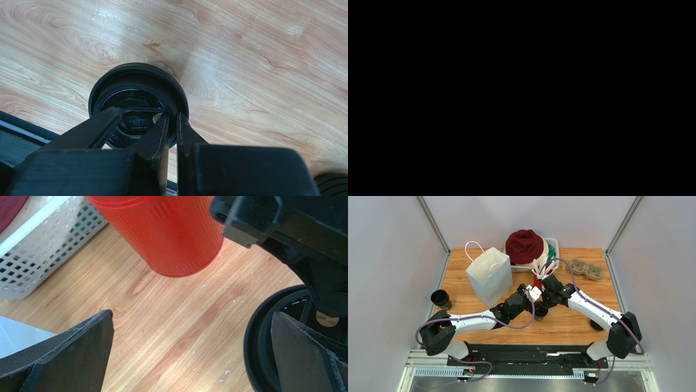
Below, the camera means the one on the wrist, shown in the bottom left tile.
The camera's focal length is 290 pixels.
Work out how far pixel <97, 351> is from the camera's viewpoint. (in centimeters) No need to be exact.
13

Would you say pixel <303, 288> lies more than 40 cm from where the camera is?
No

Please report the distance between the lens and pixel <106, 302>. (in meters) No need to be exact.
0.37

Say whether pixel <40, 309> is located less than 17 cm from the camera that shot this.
No

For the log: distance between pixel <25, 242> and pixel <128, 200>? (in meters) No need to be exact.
0.17

